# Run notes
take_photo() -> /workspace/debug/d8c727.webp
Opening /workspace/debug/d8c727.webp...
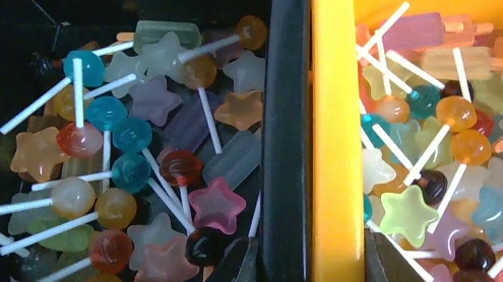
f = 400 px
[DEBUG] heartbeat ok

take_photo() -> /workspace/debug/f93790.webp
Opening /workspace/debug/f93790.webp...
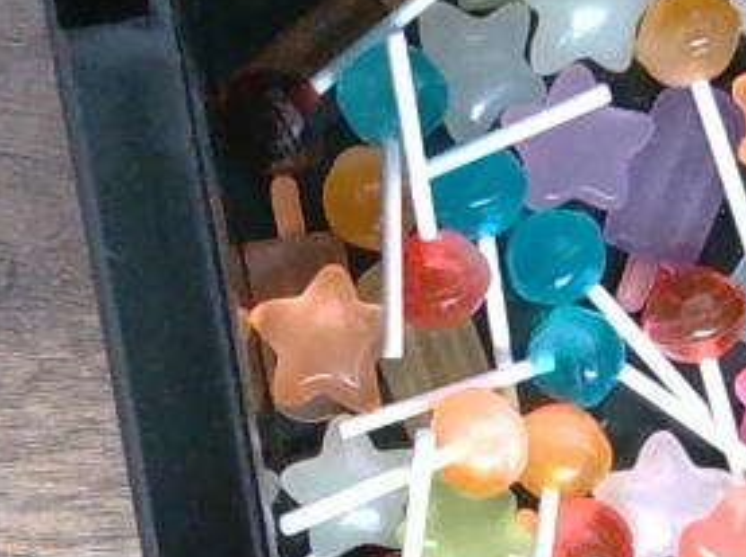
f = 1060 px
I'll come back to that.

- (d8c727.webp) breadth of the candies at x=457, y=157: 1.4 centimetres
